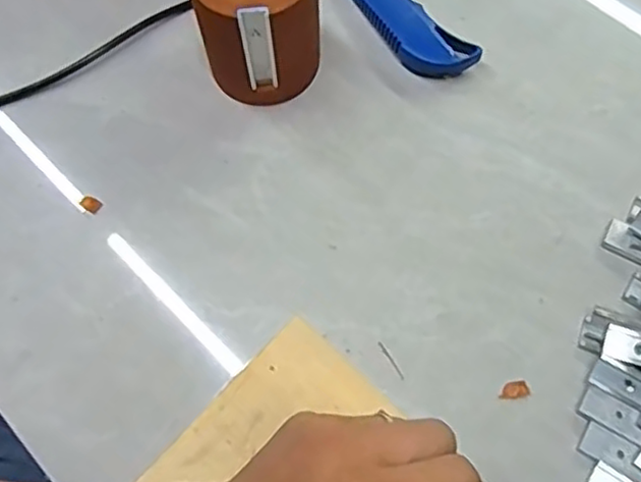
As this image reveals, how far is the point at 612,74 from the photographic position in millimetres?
474

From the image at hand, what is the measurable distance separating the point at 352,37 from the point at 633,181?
0.702ft

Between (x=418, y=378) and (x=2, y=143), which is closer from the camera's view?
(x=418, y=378)

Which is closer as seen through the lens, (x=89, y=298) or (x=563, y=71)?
(x=89, y=298)

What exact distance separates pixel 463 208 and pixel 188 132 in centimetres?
19.3

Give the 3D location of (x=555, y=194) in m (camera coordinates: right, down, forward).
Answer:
(0.154, -0.032, 0.451)

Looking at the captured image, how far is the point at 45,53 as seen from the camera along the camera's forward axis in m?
0.486

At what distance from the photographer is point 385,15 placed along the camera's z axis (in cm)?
48.1

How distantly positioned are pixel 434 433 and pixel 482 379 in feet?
0.424

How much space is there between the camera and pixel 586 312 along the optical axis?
0.420 meters

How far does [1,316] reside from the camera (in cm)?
43.5

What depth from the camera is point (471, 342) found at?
0.418 m

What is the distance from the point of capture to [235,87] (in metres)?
0.460

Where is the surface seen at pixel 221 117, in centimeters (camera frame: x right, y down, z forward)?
(-6.9, -8.7, 47.3)

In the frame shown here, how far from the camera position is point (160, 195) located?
45.7 cm

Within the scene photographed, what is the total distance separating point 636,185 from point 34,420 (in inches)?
15.87

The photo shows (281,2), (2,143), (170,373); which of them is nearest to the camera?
(281,2)

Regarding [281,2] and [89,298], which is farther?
[89,298]

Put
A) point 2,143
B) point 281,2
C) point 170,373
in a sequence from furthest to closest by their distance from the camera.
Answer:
point 2,143 → point 170,373 → point 281,2

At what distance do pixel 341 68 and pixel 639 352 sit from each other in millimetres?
261

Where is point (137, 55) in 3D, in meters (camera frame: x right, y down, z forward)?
(-0.133, -0.135, 0.487)

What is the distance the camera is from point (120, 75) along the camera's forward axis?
0.483 metres

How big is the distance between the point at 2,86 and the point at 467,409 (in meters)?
0.385
